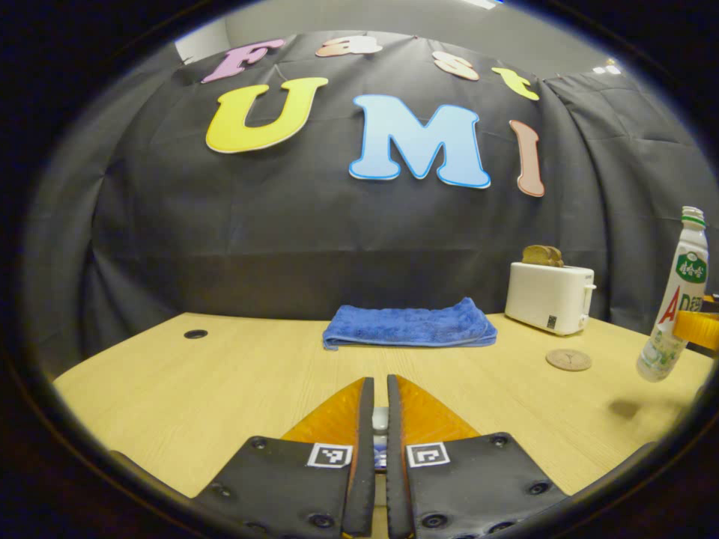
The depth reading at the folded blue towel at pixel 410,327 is 46.3cm.
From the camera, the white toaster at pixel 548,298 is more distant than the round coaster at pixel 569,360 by 15.1cm.
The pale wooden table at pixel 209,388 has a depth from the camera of 25.6cm.
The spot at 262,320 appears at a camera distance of 57.8cm.
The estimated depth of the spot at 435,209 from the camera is 55.4cm.
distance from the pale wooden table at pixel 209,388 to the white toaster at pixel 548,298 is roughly 68.4cm
